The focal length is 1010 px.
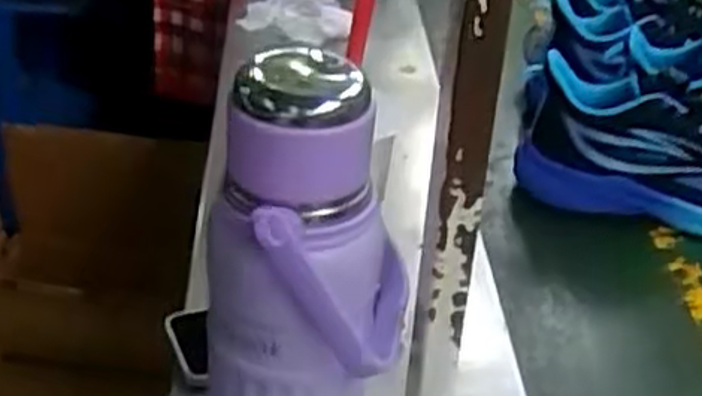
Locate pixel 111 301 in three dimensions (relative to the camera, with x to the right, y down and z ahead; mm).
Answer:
(-253, 109, 1052)

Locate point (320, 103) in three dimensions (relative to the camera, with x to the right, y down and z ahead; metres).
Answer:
(-0.014, -0.040, 0.446)

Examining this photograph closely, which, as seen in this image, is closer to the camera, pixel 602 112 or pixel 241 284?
pixel 241 284

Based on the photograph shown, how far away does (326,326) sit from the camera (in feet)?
1.563

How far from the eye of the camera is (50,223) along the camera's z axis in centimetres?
146.8

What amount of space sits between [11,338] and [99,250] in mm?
370

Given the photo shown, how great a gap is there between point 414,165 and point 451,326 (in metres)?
0.510

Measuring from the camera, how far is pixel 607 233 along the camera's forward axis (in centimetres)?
91.5

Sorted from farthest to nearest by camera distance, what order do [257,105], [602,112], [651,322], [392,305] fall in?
1. [602,112]
2. [651,322]
3. [392,305]
4. [257,105]

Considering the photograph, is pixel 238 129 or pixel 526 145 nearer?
pixel 238 129

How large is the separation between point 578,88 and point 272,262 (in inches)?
21.25

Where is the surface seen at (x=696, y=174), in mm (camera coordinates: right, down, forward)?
(302, -19, 910)

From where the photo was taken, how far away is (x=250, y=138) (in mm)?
456

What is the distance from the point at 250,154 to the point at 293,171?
22 millimetres

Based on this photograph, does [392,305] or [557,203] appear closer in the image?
[392,305]

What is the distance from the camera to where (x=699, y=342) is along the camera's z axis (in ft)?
2.584

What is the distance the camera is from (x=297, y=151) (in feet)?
1.484

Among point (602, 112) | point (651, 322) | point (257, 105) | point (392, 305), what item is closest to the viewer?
point (257, 105)

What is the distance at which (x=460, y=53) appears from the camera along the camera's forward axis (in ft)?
1.436

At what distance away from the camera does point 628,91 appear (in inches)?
36.67

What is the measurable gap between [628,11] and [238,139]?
0.735 metres

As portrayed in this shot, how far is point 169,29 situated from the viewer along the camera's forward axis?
1.645 m

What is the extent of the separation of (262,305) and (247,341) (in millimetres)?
30
